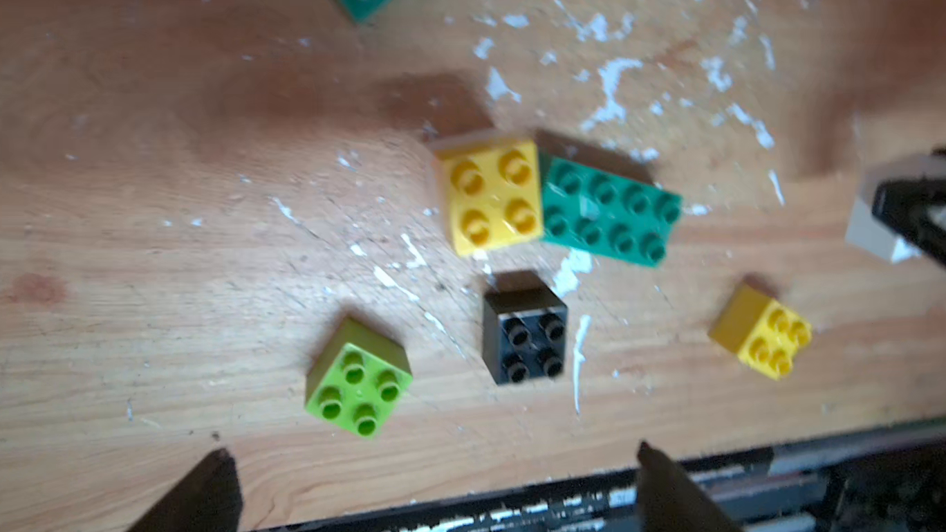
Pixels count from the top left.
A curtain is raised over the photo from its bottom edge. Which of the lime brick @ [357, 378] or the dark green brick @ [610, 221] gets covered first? The lime brick.
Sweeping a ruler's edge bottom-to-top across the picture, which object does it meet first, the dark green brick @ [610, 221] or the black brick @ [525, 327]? The black brick.
